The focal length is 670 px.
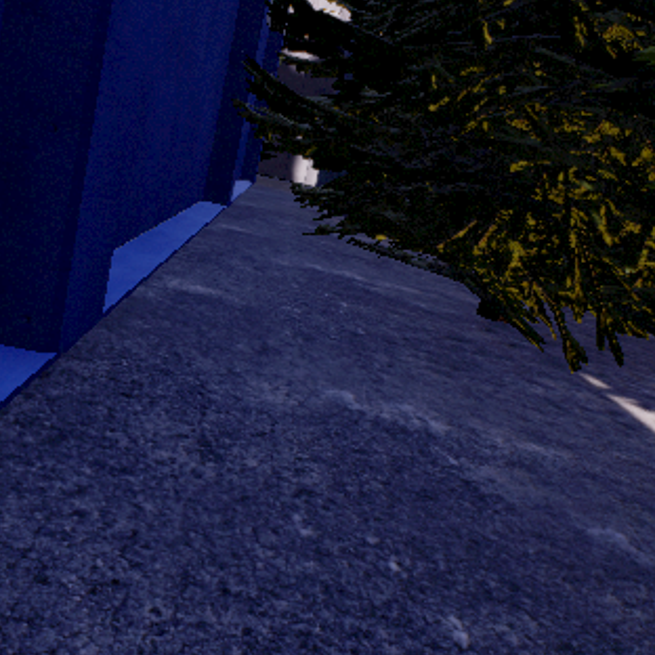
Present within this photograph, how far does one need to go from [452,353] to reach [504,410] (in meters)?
1.25

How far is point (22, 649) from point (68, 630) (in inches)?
5.1

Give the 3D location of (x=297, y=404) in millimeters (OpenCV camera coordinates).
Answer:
(-182, 424, 3879)

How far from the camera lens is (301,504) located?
2.81 metres

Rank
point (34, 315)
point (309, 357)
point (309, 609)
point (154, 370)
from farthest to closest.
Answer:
point (309, 357), point (154, 370), point (34, 315), point (309, 609)

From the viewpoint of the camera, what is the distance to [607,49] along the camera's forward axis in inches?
249

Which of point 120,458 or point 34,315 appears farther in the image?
point 34,315

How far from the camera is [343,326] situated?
5.91 metres

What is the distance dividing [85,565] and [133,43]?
9.60 feet

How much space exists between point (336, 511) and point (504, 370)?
3.23 metres

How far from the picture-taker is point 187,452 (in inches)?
119

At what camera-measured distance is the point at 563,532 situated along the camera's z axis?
3.13 m

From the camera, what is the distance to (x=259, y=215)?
13.3 meters

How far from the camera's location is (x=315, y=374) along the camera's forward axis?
4462 mm

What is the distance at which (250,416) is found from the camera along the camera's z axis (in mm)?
3555

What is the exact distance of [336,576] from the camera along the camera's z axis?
2.41 m

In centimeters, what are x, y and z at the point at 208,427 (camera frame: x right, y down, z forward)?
(-59, 48, 331)

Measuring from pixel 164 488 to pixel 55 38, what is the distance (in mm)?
2245

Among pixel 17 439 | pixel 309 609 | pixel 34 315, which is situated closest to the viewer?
pixel 309 609

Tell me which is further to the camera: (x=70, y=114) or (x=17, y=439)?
(x=70, y=114)

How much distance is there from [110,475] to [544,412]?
319 centimetres

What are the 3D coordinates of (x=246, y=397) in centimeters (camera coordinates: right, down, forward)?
(-46, 38, 379)

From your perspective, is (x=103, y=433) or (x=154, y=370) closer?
(x=103, y=433)
